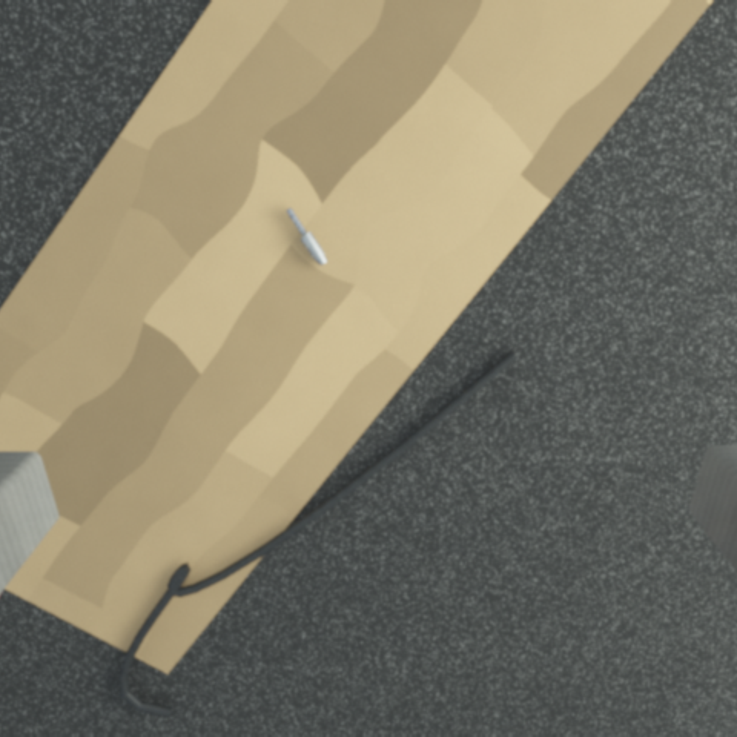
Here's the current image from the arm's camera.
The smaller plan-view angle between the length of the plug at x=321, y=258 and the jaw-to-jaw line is 58 deg.
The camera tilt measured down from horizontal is 75 deg.
